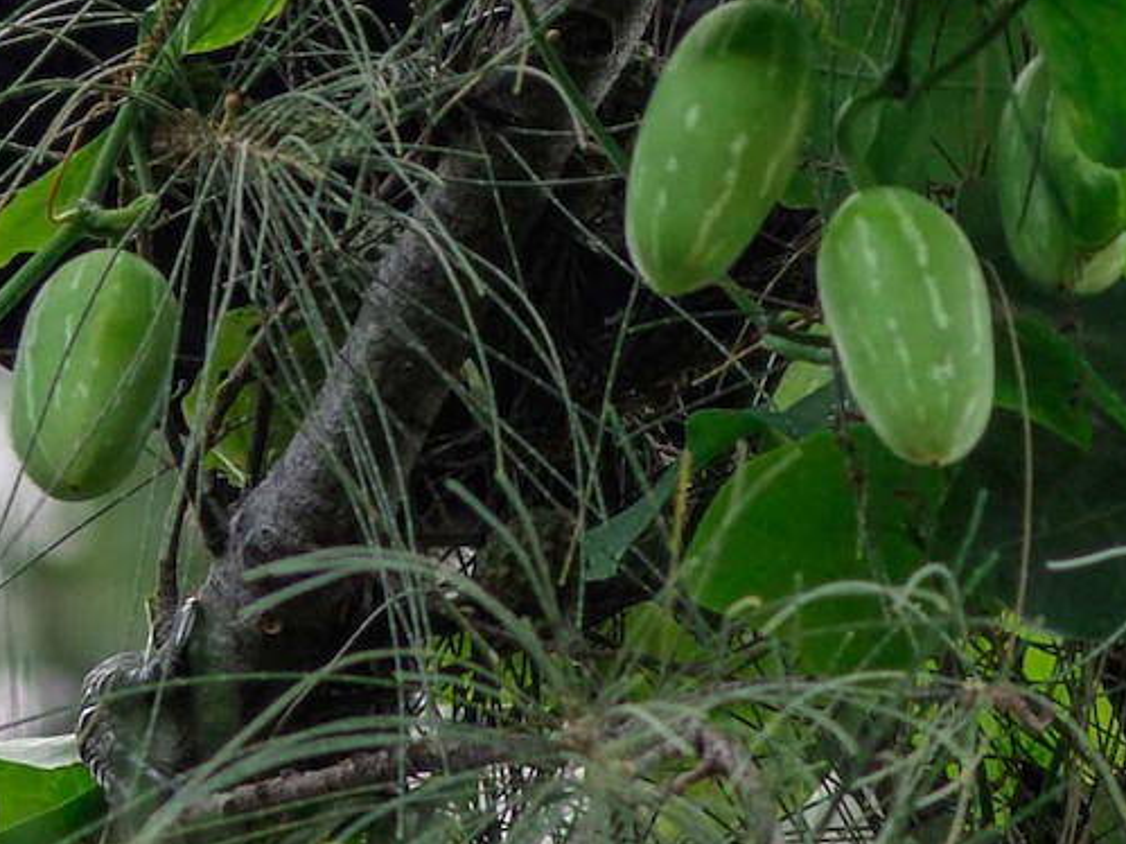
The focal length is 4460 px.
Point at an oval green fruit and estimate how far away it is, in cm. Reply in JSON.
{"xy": [718, 143], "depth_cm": 70.9}
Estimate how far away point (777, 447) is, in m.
0.793
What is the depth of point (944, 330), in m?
0.697
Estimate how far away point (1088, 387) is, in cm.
76.7
